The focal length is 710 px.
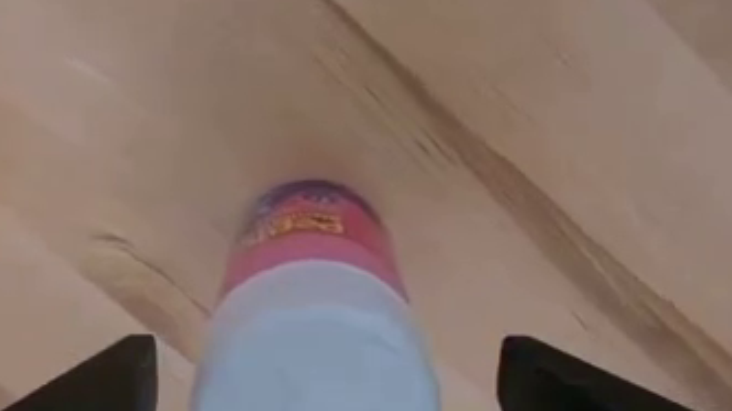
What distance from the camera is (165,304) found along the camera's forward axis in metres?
0.18

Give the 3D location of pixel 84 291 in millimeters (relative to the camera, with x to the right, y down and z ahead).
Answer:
(-73, 22, 175)

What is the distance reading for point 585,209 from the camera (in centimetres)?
18.0

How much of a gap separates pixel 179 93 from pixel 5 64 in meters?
0.04

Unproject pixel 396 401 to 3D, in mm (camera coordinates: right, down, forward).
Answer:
(4, 29, 104)

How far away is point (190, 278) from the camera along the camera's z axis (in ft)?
0.58

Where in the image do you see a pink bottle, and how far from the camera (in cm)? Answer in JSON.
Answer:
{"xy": [311, 368], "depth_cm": 10.1}

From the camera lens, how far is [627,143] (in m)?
0.18

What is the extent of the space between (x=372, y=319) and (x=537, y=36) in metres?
0.09

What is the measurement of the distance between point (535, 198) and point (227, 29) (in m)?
0.08

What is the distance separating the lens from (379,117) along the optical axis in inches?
6.70

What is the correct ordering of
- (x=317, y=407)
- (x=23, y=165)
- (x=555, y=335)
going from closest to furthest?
1. (x=317, y=407)
2. (x=23, y=165)
3. (x=555, y=335)

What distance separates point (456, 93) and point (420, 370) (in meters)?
0.08

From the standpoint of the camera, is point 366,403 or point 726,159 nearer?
point 366,403

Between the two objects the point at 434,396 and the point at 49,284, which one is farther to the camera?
the point at 49,284

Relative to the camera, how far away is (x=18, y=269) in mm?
172

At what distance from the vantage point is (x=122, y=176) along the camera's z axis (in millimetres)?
168

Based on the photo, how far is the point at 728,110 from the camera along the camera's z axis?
6.97 inches
